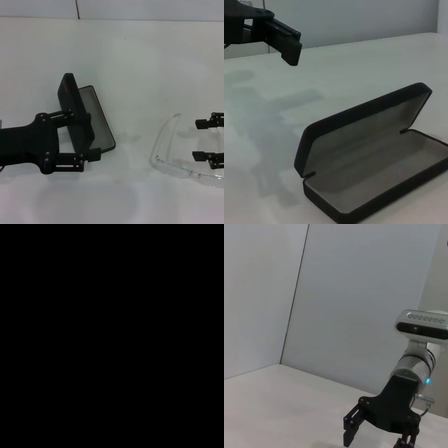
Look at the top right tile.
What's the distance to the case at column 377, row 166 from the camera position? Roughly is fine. 43 centimeters.
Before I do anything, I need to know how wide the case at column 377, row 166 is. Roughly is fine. 10 centimeters.
